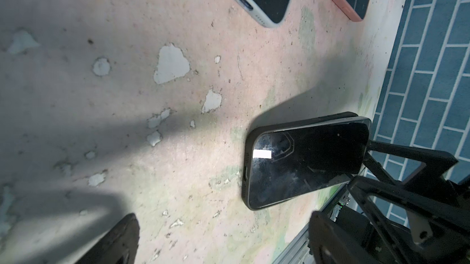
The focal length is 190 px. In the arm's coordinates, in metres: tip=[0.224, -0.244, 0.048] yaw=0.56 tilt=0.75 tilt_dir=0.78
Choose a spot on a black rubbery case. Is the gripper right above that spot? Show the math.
Black rubbery case: at (246, 175)
Where the gripper would land: (180, 182)
Gap right in the image: about 0.057 m
Gap up in the image: about -0.019 m, ignoring height (the point only appears above the landing spot because of the viewpoint)
Image right, in the arm's axes = (cos(yaw), sin(yaw)) = (cos(0.56), sin(0.56)) = (0.847, 0.531)
Image up, in the arm's axes = (-sin(yaw), cos(yaw)) = (-0.531, 0.847)
Move = gap right * image right + gap up * image up = 0.057 * (0.847, 0.531) + (-0.019) * (-0.531, 0.847) = (0.058, 0.014) m
Goal = tip + move = (0.224, -0.244) + (0.058, 0.014) = (0.282, -0.230) m
Distance to move = sqrt(0.058^2 + 0.014^2) = 0.060 m
Lined up (within 0.02 m)? 0.060 >= 0.02, so no
